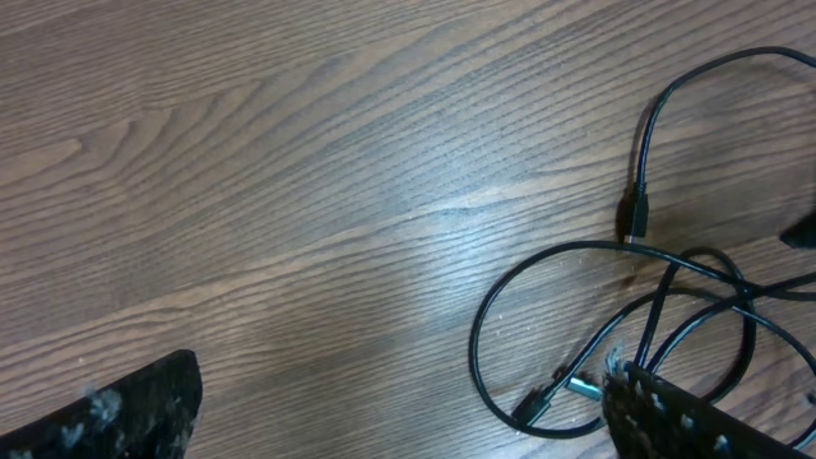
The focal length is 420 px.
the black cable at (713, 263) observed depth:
27cm
